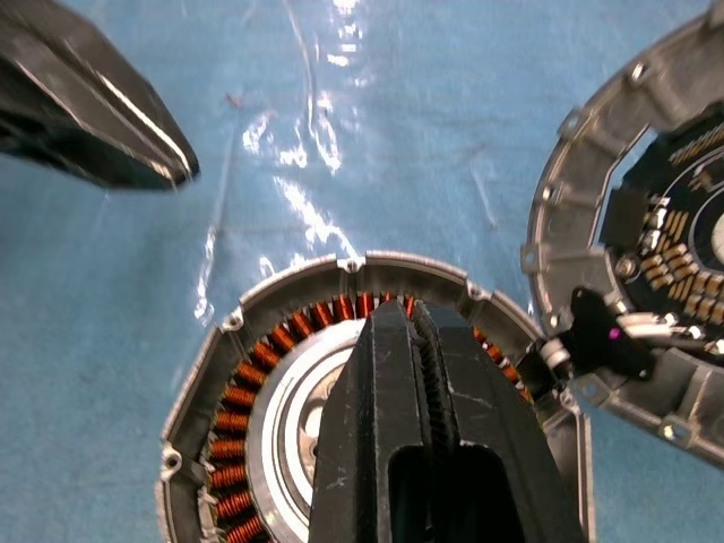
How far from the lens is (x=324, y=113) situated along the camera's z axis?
0.209 m

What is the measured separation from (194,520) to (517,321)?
0.087 meters

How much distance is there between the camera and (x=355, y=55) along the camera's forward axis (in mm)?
237

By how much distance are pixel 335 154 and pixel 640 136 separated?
0.122m

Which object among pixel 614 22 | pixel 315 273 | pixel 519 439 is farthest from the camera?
pixel 614 22

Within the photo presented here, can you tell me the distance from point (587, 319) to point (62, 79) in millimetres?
118

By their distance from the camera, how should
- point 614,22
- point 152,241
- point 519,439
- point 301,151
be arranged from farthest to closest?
1. point 614,22
2. point 301,151
3. point 152,241
4. point 519,439

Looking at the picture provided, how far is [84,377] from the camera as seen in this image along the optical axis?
0.453 ft

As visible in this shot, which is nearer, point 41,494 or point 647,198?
point 647,198

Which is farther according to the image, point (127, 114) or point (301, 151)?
point (301, 151)

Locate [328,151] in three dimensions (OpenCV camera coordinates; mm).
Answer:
(-13, -52, 195)

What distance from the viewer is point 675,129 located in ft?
0.309

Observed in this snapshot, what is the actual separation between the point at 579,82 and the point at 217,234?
19.5cm

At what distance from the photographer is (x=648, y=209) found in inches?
3.88

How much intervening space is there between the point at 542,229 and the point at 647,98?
0.035 metres

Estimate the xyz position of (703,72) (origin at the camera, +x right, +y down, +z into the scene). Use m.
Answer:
(0.070, -0.040, 0.090)

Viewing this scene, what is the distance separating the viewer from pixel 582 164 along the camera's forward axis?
10.6cm

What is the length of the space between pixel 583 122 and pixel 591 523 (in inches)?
3.41

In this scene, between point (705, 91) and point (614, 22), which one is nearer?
point (705, 91)

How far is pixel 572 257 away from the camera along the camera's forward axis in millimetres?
106

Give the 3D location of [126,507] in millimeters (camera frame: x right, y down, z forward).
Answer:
(-62, 63, 119)

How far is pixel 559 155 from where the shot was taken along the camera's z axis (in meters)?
0.109

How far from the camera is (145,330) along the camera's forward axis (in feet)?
0.482
